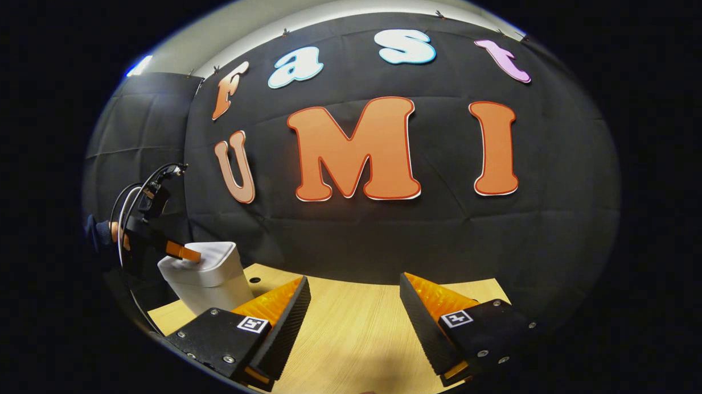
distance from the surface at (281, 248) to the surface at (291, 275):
149mm.
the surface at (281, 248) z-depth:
658mm.
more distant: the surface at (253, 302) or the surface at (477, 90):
The surface at (477, 90).
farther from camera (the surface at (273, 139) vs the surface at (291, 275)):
The surface at (291, 275).
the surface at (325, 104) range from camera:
460mm.
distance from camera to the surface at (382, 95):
412mm.
